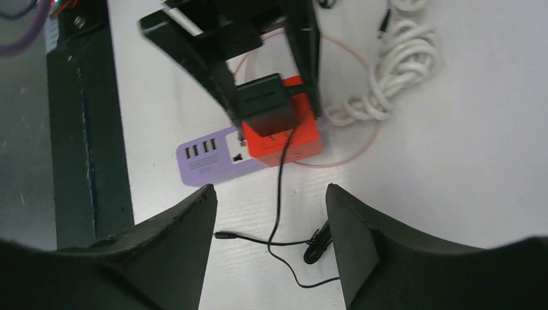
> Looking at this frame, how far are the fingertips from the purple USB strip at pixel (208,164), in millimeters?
166
